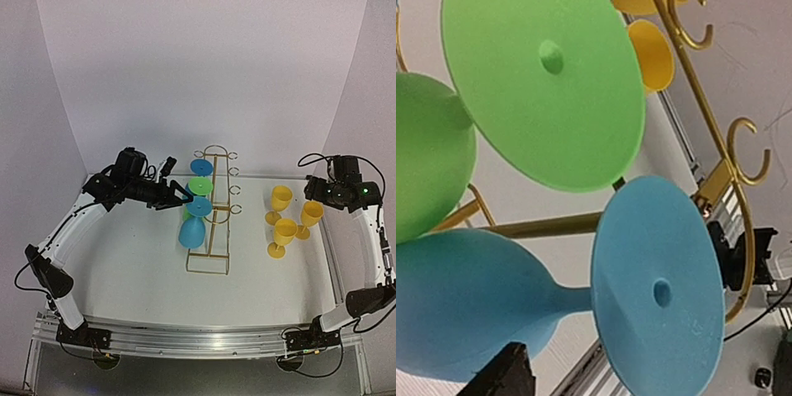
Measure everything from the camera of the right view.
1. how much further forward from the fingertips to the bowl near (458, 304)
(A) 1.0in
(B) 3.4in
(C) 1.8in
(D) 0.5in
C
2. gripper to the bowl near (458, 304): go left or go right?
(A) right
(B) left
B
